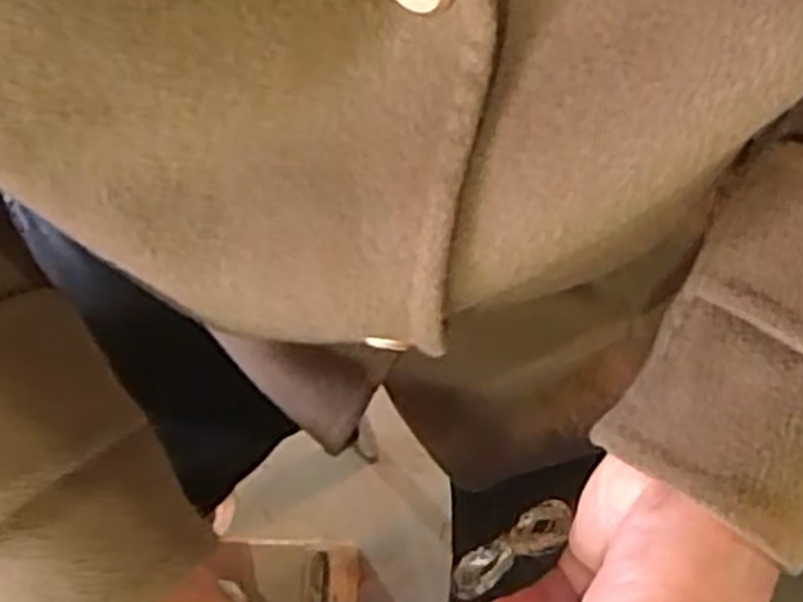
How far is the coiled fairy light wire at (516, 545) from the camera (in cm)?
32.4
